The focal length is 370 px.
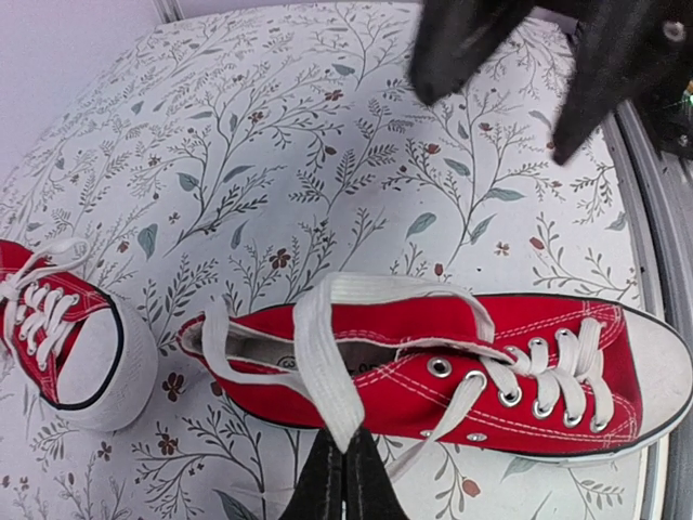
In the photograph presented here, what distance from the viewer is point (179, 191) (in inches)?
11.13

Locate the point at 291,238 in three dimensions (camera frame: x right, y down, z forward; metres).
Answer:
(-0.034, -0.011, 0.243)

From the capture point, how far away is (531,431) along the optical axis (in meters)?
0.120

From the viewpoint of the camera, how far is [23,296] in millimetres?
188

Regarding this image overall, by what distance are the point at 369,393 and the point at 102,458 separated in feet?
0.606

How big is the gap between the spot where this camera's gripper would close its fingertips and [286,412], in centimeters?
6.0

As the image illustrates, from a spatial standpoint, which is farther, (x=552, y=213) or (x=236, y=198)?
(x=236, y=198)

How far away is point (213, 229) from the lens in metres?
0.256

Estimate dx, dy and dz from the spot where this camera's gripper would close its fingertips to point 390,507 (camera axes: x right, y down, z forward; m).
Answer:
(0.008, -0.005, -0.036)

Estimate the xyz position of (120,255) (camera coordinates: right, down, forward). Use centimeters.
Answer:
(-17.5, 0.0, 25.5)

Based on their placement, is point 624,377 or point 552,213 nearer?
point 624,377

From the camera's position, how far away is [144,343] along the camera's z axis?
17.9 centimetres

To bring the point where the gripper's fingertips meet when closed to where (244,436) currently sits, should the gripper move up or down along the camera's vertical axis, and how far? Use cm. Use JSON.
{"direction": "down", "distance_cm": 4.6}

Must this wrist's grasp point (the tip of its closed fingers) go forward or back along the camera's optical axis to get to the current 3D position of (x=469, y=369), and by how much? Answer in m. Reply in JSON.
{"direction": "forward", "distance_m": 0.036}

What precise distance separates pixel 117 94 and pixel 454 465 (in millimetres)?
552

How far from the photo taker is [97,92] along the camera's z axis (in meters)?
0.434

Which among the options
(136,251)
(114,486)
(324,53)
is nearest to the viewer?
(114,486)

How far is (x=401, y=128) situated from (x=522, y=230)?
130 mm

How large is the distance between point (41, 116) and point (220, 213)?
42.7 centimetres

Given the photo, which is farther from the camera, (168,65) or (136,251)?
(168,65)

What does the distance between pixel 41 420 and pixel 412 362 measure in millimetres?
263

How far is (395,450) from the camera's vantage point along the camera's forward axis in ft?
0.547

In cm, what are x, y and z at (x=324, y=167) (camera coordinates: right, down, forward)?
(-1.5, -6.6, 27.4)

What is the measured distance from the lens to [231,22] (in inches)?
19.00

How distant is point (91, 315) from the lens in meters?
0.178

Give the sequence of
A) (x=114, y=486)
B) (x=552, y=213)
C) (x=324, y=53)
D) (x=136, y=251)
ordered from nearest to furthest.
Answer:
(x=114, y=486) < (x=552, y=213) < (x=136, y=251) < (x=324, y=53)

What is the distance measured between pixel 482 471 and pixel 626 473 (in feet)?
0.287
